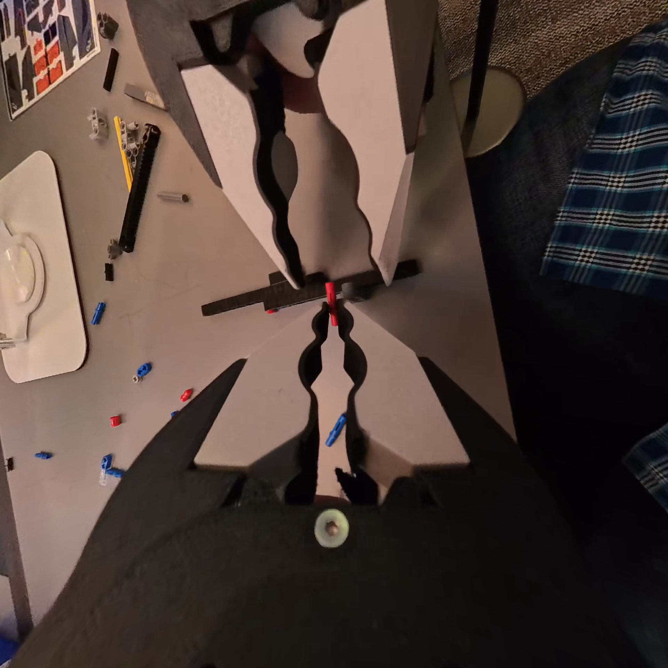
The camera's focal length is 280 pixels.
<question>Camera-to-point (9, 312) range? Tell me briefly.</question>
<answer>320mm, roughly.</answer>
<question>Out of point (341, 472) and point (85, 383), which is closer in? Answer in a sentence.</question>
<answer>Point (341, 472) is closer to the camera.</answer>
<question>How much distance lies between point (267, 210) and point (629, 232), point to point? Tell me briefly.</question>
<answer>Roughly 180mm.</answer>
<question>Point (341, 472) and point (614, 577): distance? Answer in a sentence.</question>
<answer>They're about 181mm apart.</answer>
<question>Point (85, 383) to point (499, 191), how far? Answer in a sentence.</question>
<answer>It comes to 401mm.</answer>
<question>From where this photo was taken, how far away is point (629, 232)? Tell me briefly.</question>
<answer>About 141mm.</answer>
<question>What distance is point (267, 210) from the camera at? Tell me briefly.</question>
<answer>Approximately 130mm.</answer>
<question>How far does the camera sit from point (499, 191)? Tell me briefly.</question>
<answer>Estimated at 181mm.</answer>
